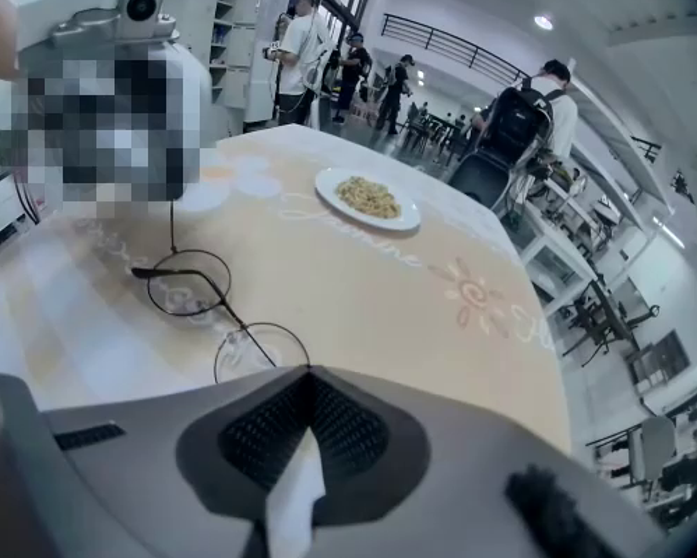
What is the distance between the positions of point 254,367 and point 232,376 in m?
0.01

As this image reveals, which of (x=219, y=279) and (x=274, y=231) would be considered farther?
(x=274, y=231)

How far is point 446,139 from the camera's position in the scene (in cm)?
350.4

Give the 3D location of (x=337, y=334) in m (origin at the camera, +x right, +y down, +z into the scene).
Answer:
(-0.007, 0.038, 0.143)

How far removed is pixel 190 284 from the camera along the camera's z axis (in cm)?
12.2

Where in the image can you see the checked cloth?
[46,309]

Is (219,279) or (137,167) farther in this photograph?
(219,279)

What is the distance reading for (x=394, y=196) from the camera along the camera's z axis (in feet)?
0.97

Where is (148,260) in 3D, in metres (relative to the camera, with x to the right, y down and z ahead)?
(-0.151, -0.011, 0.117)

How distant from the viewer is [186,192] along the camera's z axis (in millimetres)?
176

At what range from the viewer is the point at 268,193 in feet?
0.73

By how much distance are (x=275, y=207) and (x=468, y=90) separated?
5973 mm

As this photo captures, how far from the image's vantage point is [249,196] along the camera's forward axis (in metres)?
0.21

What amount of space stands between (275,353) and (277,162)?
28.7 cm

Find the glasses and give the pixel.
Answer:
[231,312]

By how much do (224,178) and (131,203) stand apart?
113mm

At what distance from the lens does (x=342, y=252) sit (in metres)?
0.20

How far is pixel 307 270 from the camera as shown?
16.9 centimetres

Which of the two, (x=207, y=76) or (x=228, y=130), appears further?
(x=228, y=130)
